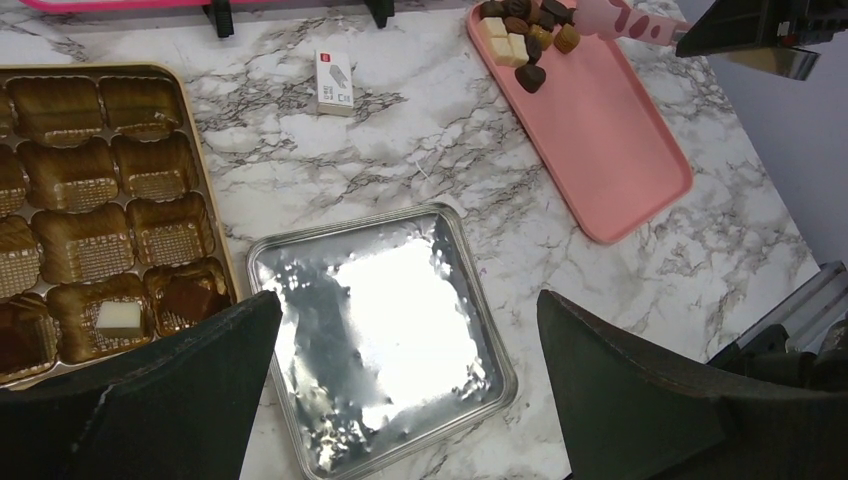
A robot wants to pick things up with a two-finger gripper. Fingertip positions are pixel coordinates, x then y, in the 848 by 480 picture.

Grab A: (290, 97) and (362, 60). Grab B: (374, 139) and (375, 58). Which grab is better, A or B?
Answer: A

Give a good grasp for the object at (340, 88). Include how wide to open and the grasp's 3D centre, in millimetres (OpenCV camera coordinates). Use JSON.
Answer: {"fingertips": [[301, 82], [359, 89]], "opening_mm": 52, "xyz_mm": [-86, -142, 386]}

